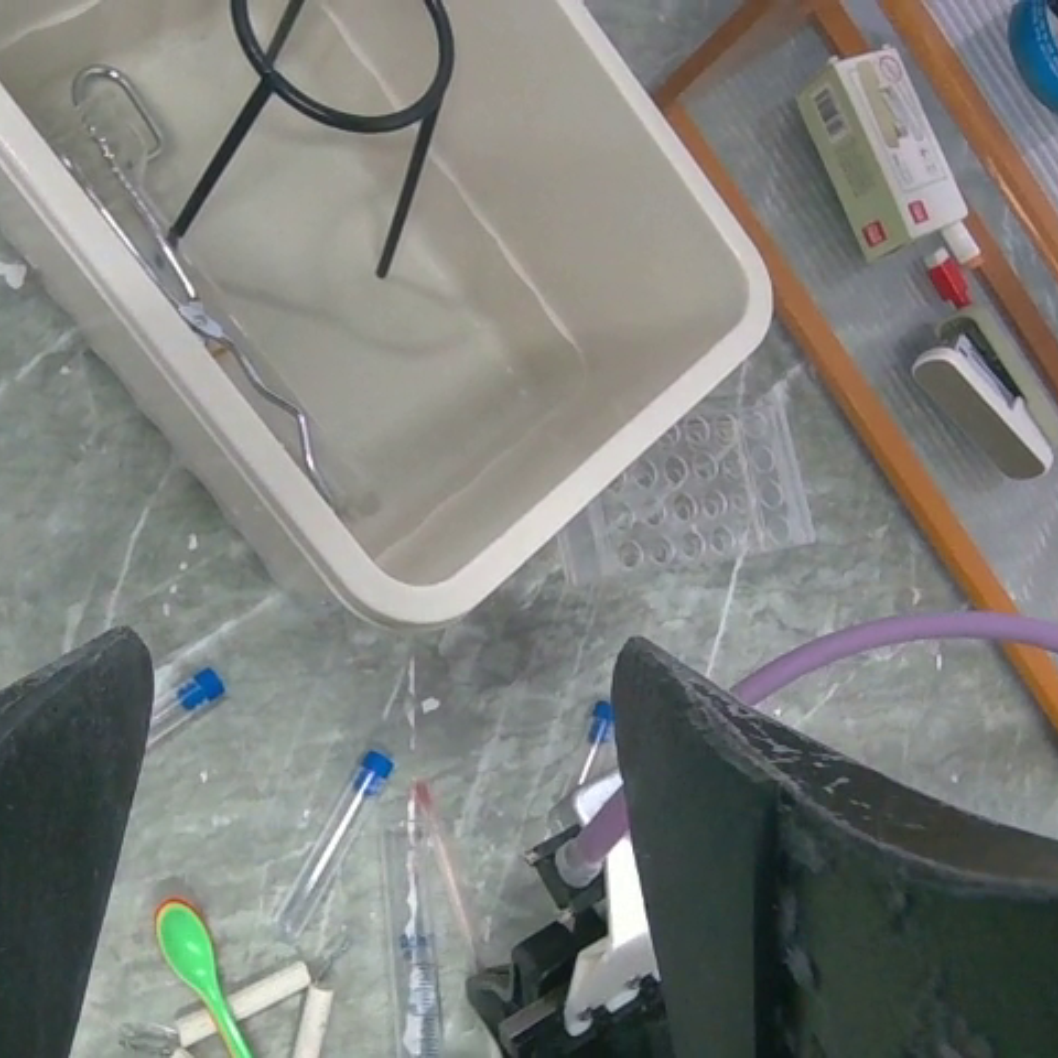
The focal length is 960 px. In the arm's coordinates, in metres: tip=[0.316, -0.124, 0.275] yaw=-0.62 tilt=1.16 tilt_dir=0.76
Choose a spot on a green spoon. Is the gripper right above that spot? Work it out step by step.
Green spoon: at (184, 937)
Going straight down, the gripper lands at: (148, 716)
Gap right in the picture ~ 0.017 m
Gap up in the picture ~ -0.085 m
Picture right, in the arm's axes = (cos(yaw), sin(yaw)) = (cos(-0.62), sin(-0.62)) = (0.814, -0.581)
Picture up, in the arm's axes = (-sin(yaw), cos(yaw)) = (0.581, 0.814)
Move = gap right * picture right + gap up * picture up = 0.017 * (0.814, -0.581) + (-0.085) * (0.581, 0.814) = (-0.036, -0.079) m
Target = tip + move = (0.316, -0.124) + (-0.036, -0.079) = (0.280, -0.203) m
Length of the move = sqrt((-0.036)**2 + (-0.079)**2) = 0.087 m
Lined up (within 0.02 m)? 0.087 >= 0.02, so no
